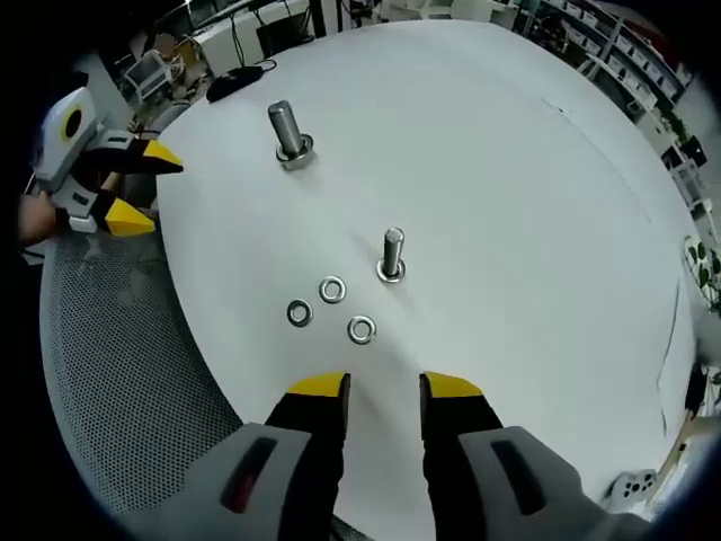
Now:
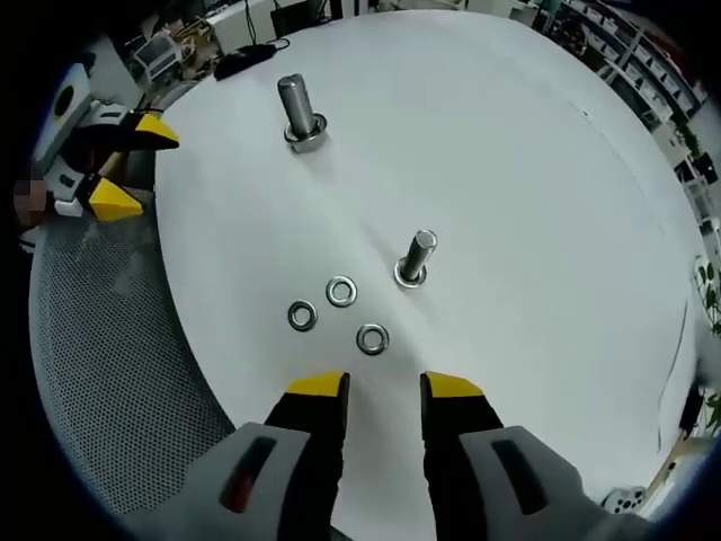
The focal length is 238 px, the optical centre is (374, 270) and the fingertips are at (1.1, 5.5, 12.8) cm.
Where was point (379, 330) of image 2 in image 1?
[366, 321]
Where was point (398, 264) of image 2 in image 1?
[380, 262]
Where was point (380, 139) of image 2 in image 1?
[362, 153]
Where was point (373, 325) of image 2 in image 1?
[361, 317]
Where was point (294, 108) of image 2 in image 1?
[284, 131]
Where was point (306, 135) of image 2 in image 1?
[296, 155]
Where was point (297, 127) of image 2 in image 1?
[287, 148]
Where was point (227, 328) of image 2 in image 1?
[232, 329]
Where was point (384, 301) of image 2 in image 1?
[370, 296]
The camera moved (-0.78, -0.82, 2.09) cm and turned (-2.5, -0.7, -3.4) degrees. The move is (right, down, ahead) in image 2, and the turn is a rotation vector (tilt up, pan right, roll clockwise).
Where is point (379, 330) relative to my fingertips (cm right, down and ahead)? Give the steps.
In image 1: (366, 321)
Lens distortion: small
With the camera's turn undone = (366, 321) rotated by (2.5, 0.7, 3.4) degrees = (366, 310)
Shift in y = 310 - 330 = -20 px
Pixels from centre = 310 - 270 = 40 px
Depth = (focal length * move down - pixels from centre * move ahead) / shift = (238 * (-0.82) - 40 * 2.09) / (-20) = (-195.16 - 83.6) / (-20) = -278.76 / (-20) = 13.9 cm
Right of the camera = (x - centre x) * depth / focal length = (379 - 374) * 13.9 / 238 = 0.3 cm
Down from the camera = (y - centre y) * depth / focal length = (330 - 270) * 13.9 / 238 = 3.5 cm
From the fingertips = (right, down, depth) - fingertips = (0.3, 3.5, 13.9) - (1.1, 5.5, 12.8) = (-0.8, -2.0, 1.1) cm
Would the fingertips close on that exact spot? no
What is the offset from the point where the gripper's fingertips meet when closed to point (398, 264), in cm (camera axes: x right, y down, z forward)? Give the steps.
In image 1: (380, 262)
Lens distortion: small
With the camera's turn undone = (380, 262) rotated by (2.5, 0.7, 3.4) degrees = (384, 252)
Shift in x = 384 - 398 = -14 px
Pixels from centre = 384 - 374 = 10 px
Depth = (focal length * move right - pixels from centre * move ahead) / shift = (238 * (-0.78) - 10 * 2.09) / (-14) = (-185.64 - 20.9) / (-14) = -206.54 / (-14) = 14.8 cm
Right of the camera = (x - centre x) * depth / focal length = (398 - 374) * 14.8 / 238 = 1.5 cm
Down from the camera = (y - centre y) * depth / focal length = (264 - 270) * 14.8 / 238 = -0.4 cm
From the fingertips = (right, down, depth) - fingertips = (1.5, -0.4, 14.8) - (1.1, 5.5, 12.8) = (0.4, -5.9, 2.0) cm
Would the fingertips close on that exact spot? no
